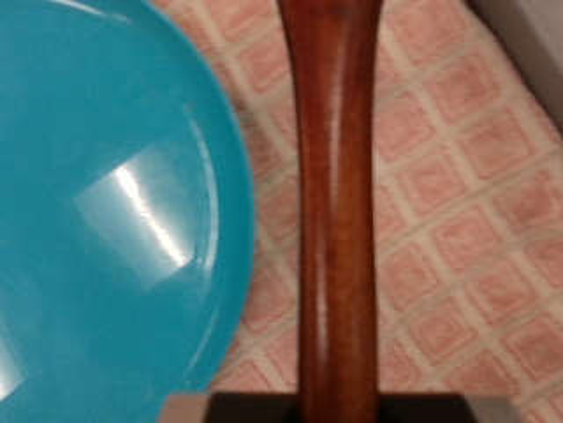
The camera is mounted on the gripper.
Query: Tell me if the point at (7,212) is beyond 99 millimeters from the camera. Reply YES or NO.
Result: YES
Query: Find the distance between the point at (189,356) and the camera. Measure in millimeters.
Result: 176
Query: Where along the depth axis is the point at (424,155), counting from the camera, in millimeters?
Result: 172
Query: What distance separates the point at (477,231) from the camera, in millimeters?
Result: 171
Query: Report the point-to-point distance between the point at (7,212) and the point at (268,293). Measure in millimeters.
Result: 92
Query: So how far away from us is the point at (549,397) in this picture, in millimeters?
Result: 164
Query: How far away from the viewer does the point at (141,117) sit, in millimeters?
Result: 178
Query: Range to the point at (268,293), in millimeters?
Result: 178
